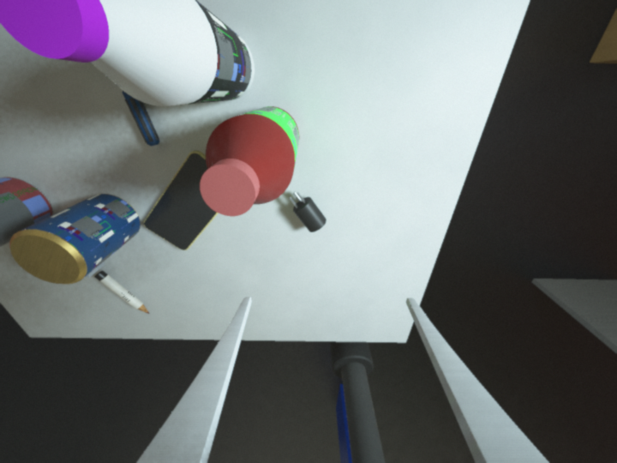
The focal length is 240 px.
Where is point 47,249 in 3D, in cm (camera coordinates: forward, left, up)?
(25.4, 27.6, -1.9)

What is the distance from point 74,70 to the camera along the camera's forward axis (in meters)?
0.266

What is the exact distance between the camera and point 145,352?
2.041 metres

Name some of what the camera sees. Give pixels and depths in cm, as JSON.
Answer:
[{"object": "phone", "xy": [182, 206], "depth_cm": 34.0}, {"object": "marker", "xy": [121, 291], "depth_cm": 41.6}, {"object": "can", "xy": [75, 239], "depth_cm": 26.2}, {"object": "charger", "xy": [308, 213], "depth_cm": 32.2}, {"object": "bottle", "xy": [255, 149], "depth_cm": 15.2}, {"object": "screwdriver", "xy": [142, 119], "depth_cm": 27.8}]

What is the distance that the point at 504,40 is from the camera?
0.836 ft

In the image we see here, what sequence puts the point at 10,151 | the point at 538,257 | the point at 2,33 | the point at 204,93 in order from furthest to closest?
the point at 538,257, the point at 10,151, the point at 2,33, the point at 204,93

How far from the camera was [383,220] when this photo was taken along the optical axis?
36.2 cm

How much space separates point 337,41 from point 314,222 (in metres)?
0.205

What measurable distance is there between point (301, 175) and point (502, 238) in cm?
167.9

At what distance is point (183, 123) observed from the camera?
29.4 centimetres

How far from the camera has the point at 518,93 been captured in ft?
3.590

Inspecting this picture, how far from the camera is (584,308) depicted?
1416 millimetres

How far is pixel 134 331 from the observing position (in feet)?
1.593

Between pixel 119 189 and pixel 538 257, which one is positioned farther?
pixel 538 257

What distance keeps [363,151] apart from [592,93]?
1.548 metres

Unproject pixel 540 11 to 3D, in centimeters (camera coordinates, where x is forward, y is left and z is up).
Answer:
(95.3, -92.1, 87.3)

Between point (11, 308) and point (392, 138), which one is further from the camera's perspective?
point (11, 308)

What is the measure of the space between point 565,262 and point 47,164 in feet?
7.916
